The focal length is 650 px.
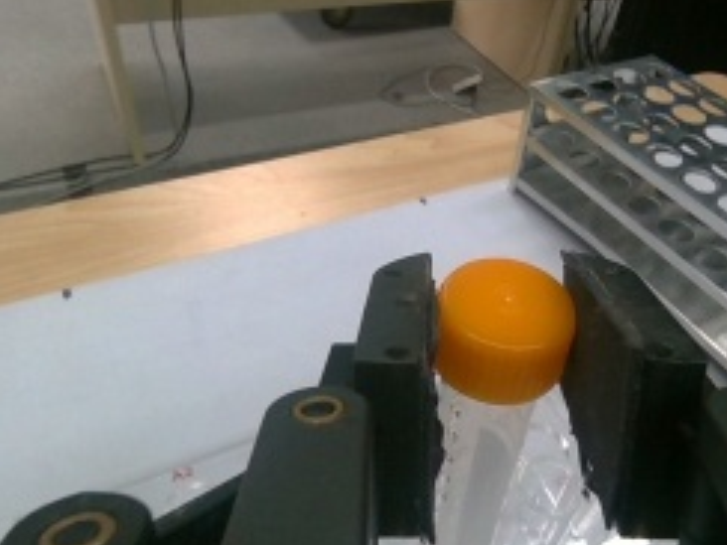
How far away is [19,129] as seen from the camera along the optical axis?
1.758m

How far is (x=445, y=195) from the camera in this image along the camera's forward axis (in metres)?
0.401

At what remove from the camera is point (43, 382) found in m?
0.288

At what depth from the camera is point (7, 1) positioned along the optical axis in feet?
7.715

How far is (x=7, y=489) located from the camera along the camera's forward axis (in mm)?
252

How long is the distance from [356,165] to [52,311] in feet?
0.719

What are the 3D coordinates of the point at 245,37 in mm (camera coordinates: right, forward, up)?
(-379, 2219, 775)

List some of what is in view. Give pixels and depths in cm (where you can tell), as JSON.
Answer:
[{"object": "metal rack", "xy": [677, 168], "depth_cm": 30.1}, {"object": "clear tube", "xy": [478, 466]}]

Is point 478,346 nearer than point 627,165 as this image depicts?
Yes

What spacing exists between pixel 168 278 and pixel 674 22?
1.319 m

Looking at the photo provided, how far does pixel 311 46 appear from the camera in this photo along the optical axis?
2.198m

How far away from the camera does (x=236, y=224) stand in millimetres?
406

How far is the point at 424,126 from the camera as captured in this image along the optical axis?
1.849 m

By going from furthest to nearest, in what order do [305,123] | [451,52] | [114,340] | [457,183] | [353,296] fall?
[451,52] > [305,123] > [457,183] > [353,296] > [114,340]

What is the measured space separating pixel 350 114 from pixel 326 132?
0.124m

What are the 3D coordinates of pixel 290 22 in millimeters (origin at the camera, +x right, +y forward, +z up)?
(-246, 2339, 874)

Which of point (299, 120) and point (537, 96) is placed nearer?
point (537, 96)

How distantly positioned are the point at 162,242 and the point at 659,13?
1306 millimetres
